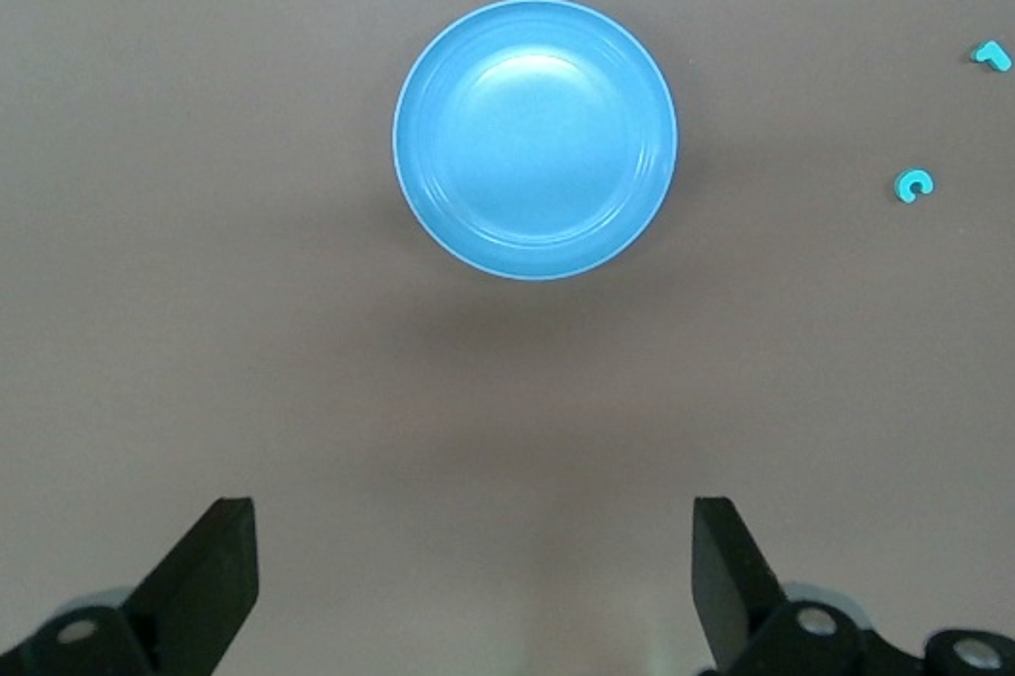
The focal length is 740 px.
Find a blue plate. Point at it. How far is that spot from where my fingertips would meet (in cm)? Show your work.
Where the fingertips would meet: pixel (476, 513), depth: about 16.4 cm
Blue plate: pixel (537, 133), depth: about 53.3 cm
Ahead = object depth - fingertip depth = 53.3 - 16.4 = 36.9 cm
Right of the fingertips: about 2.0 cm
Down from the fingertips: about -13.3 cm
Straight-line distance = sqrt(ahead^2 + right^2 + down^2) = sqrt(36.9^2 + 2.0^2 + (-13.3)^2) = 39.3 cm
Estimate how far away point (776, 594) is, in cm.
11.6
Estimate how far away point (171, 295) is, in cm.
56.8
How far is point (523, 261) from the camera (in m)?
0.545
